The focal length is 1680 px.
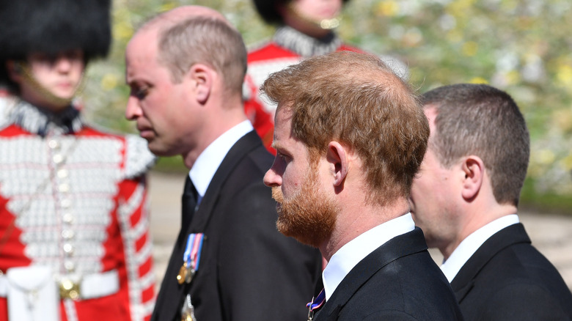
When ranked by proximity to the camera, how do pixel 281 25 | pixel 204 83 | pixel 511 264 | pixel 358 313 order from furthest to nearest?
pixel 281 25, pixel 204 83, pixel 511 264, pixel 358 313

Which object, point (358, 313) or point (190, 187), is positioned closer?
point (358, 313)

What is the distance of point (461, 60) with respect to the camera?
1861 centimetres

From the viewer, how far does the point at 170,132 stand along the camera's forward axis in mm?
5652

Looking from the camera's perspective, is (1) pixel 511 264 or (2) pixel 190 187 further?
(2) pixel 190 187

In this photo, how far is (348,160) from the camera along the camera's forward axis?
11.6 ft

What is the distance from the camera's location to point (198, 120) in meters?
5.60

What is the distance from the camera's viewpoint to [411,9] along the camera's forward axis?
64.2ft

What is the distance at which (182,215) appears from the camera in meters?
5.87

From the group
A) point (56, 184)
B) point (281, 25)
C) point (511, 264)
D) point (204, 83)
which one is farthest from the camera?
point (281, 25)

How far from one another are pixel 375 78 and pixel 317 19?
20.6 feet

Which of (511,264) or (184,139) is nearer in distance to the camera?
(511,264)

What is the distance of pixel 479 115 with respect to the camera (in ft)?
17.0

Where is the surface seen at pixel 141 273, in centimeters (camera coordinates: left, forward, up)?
(70, 815, -55)

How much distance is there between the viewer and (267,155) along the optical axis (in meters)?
5.43

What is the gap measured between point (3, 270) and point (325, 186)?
168 inches

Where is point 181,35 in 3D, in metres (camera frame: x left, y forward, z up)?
(0.36, 5.81, 0.43)

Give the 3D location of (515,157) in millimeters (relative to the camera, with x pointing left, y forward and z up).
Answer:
(-703, 5125, 10)

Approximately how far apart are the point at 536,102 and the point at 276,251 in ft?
44.8

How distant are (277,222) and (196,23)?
7.00ft

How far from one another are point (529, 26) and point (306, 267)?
15.2 meters

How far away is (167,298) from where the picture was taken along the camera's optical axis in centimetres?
526

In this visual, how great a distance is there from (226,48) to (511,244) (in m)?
1.42
